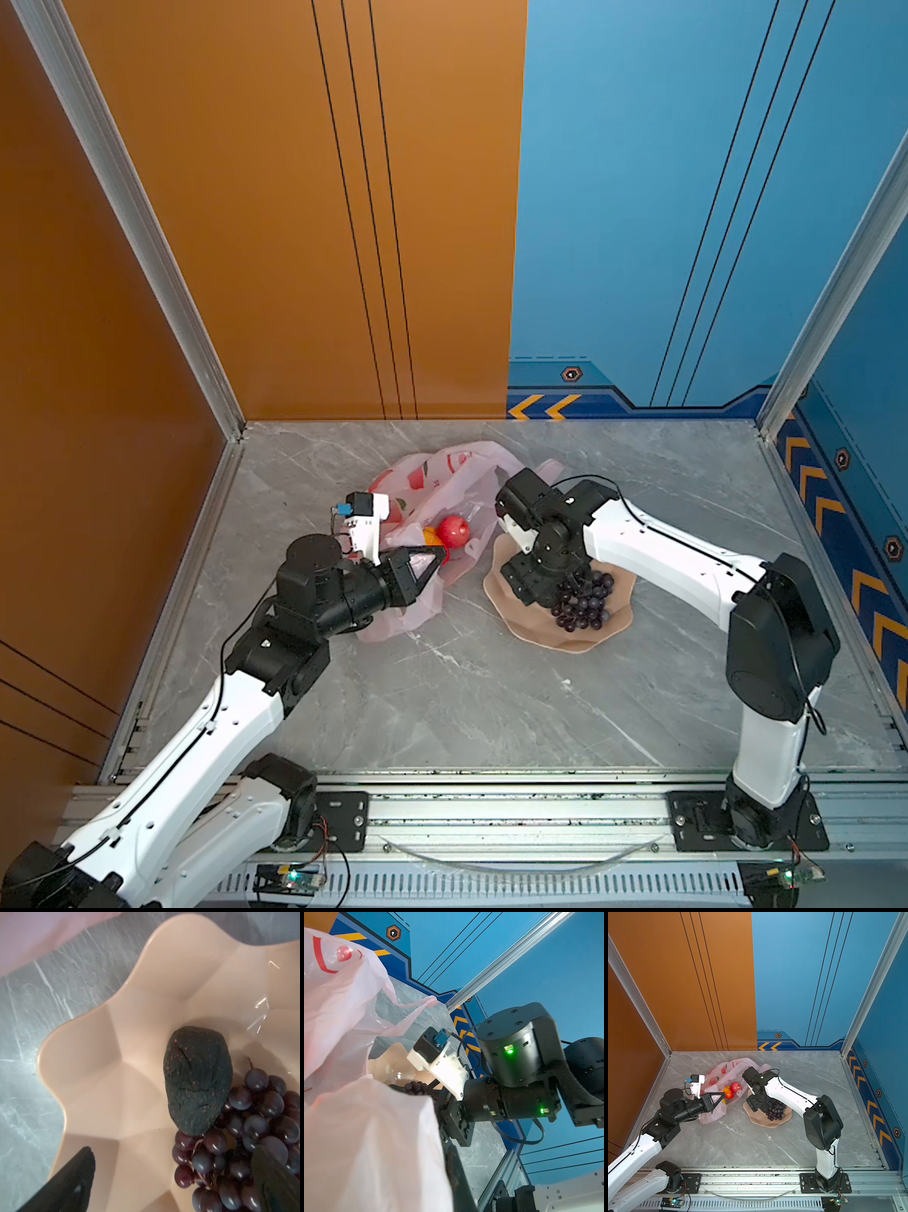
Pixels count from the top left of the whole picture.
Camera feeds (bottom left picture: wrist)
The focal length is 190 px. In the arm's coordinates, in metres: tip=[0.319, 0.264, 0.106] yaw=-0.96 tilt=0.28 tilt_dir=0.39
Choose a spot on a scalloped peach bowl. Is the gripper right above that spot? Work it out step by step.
Scalloped peach bowl: pixel (290, 990)
Spot straight below the gripper: (169, 1108)
Gap right in the image: about 0.086 m
Gap up in the image: about 0.081 m
Image right, in the arm's axes = (cos(yaw), sin(yaw)) = (cos(-0.96), sin(-0.96)) = (0.574, -0.819)
Image up, in the arm's axes = (-sin(yaw), cos(yaw)) = (0.819, 0.574)
Move = gap right * image right + gap up * image up = 0.086 * (0.574, -0.819) + 0.081 * (0.819, 0.574) = (0.116, -0.024) m
Target = tip + move = (0.319, 0.264) + (0.116, -0.024) = (0.435, 0.240) m
Distance to move = sqrt(0.116^2 + (-0.024)^2) = 0.118 m
Lined up (within 0.02 m)? 0.118 >= 0.02, so no
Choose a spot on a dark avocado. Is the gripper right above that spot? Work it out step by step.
Dark avocado: pixel (195, 1079)
Spot straight below the gripper: (169, 1108)
Gap right in the image: about 0.017 m
Gap up in the image: about 0.026 m
Image right, in the arm's axes = (cos(yaw), sin(yaw)) = (cos(-0.96), sin(-0.96)) = (0.574, -0.819)
Image up, in the arm's axes = (-sin(yaw), cos(yaw)) = (0.819, 0.574)
Move = gap right * image right + gap up * image up = 0.017 * (0.574, -0.819) + 0.026 * (0.819, 0.574) = (0.031, 0.001) m
Target = tip + move = (0.319, 0.264) + (0.031, 0.001) = (0.350, 0.265) m
Distance to move = sqrt(0.031^2 + 0.001^2) = 0.031 m
Lined up (within 0.02 m)? 0.031 >= 0.02, so no
